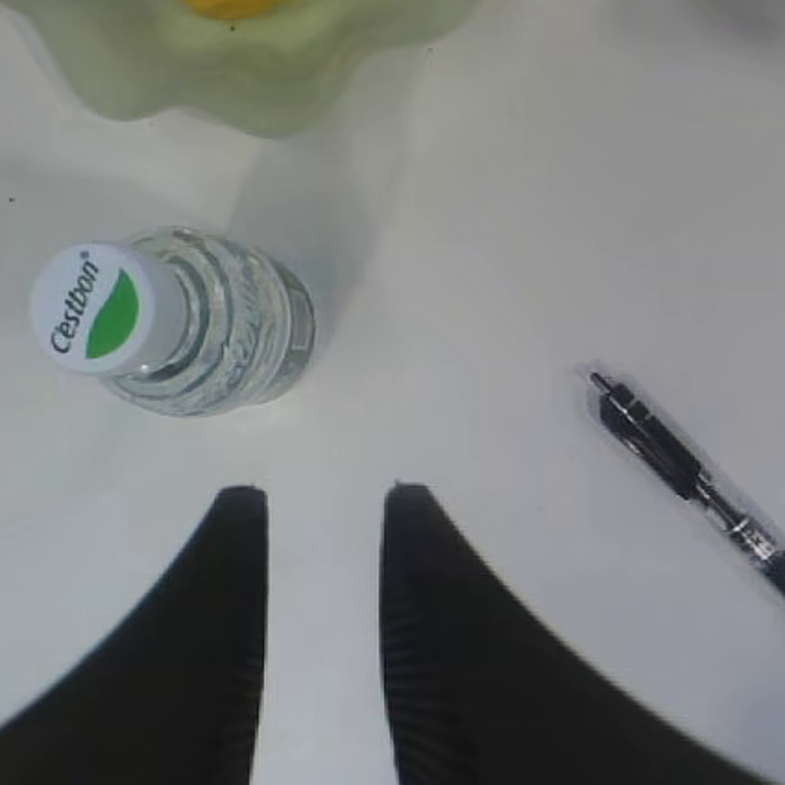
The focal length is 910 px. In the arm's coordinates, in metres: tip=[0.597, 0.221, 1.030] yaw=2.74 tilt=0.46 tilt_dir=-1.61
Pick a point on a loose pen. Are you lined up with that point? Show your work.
Loose pen: at (734, 523)
Spot straight below the gripper: (420, 432)
Gap right in the picture ≈ 0.116 m
Gap up in the picture ≈ -0.030 m
Picture right, in the arm's axes = (cos(yaw), sin(yaw)) = (cos(2.74), sin(2.74)) = (-0.920, 0.391)
Picture up, in the arm's axes = (-sin(yaw), cos(yaw)) = (-0.391, -0.920)
Move = gap right × picture right + gap up × picture up = 0.116 × (-0.920, 0.391) + (-0.030) × (-0.391, -0.920) = (-0.095, 0.073) m
New position = tip + move = (0.597, 0.221) + (-0.095, 0.073) = (0.502, 0.294) m
Length of the move = √((-0.095)² + 0.073²) = 0.120 m
Lined up (within 0.02 m)? 0.120 ≥ 0.02, so no
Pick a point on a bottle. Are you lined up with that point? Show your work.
Bottle: at (185, 331)
Spot straight below the gripper: (420, 432)
Gap right in the picture ≈ -0.050 m
Gap up in the picture ≈ 0.034 m
Picture right, in the arm's axes = (cos(yaw), sin(yaw)) = (cos(2.74), sin(2.74)) = (-0.920, 0.391)
Picture up, in the arm's axes = (-sin(yaw), cos(yaw)) = (-0.391, -0.920)
Move = gap right × picture right + gap up × picture up = -0.050 × (-0.920, 0.391) + 0.034 × (-0.391, -0.920) = (0.033, -0.051) m
New position = tip + move = (0.597, 0.221) + (0.033, -0.051) = (0.630, 0.170) m
Length of the move = √(0.033² + (-0.051)²) = 0.061 m
Lined up (within 0.02 m)? 0.061 ≥ 0.02, so no
